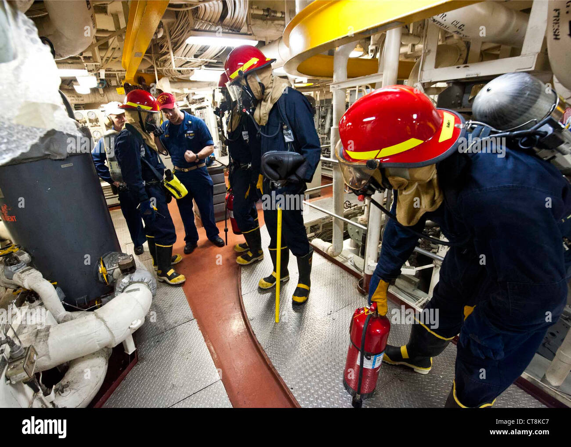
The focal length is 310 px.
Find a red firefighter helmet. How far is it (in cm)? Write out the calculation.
Location: (394, 133)
Opposite edges: (334, 149), (460, 116)
Size in the image = √((460 - 334)² + (149 - 116)²) = 130 px
True size ≈ 39.1 cm
Depth = focal length · true size / size in the image = 310 · 39.1 / 130 = 93.2 cm
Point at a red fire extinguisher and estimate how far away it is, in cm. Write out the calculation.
Location: (365, 353)
Opposite edges: (355, 407), (374, 302)
Size in the image = √((374 - 355)² + (407 - 302)²) = 107 px
True size ≈ 44.3 cm
Depth = focal length · true size / size in the image = 310 · 44.3 / 107 = 128.3 cm
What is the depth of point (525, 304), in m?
0.906
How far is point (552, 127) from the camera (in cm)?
89.6
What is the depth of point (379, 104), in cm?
92.9
